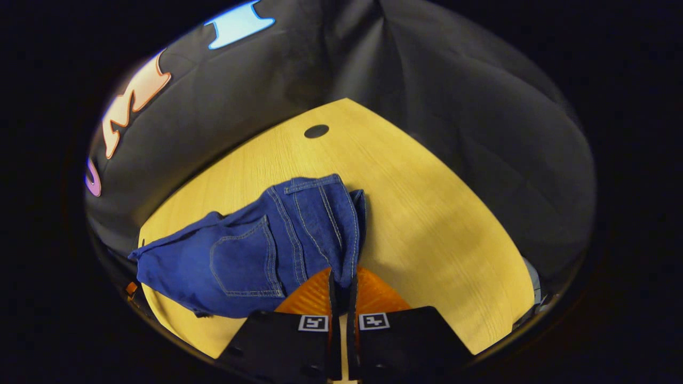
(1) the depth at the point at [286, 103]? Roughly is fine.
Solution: Around 38 centimetres.
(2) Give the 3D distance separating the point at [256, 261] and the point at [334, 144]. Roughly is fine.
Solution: Around 26 centimetres.
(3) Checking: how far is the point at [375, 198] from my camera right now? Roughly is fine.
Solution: Around 23 centimetres.
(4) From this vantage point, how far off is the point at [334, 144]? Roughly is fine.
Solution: Around 31 centimetres.
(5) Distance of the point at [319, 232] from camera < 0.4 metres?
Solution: Yes.
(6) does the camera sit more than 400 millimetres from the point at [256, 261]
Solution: No.
